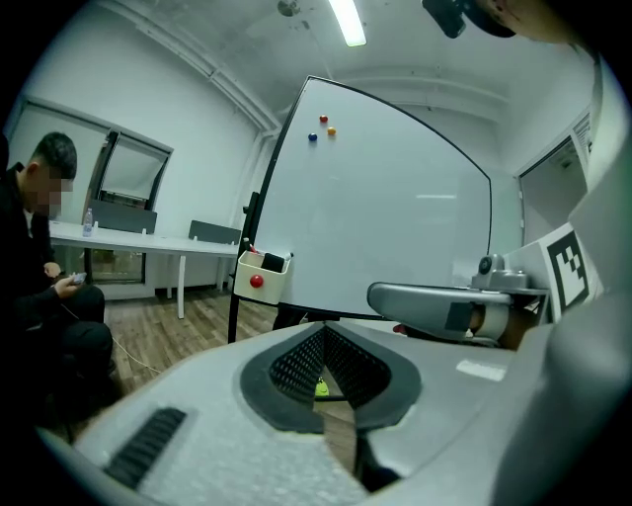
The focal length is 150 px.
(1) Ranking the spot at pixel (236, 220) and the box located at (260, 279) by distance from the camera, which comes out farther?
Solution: the spot at pixel (236, 220)
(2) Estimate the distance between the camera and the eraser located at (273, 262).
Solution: 13.7 inches
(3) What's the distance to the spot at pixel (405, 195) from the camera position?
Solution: 18.5 inches
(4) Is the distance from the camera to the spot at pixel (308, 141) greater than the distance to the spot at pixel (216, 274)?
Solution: no
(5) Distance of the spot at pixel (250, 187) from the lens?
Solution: 88.8 inches
